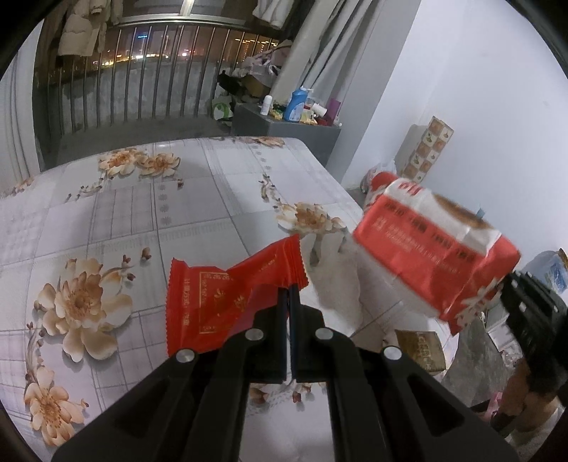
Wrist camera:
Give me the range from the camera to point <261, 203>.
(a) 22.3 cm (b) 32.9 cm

b

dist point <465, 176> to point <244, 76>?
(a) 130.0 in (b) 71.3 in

b

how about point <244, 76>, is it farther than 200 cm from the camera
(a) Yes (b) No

b

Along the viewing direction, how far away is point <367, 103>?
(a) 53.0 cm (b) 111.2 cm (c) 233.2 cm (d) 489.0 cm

b

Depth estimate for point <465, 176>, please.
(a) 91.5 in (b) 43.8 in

b

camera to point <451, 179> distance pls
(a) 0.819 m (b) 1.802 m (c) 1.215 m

c

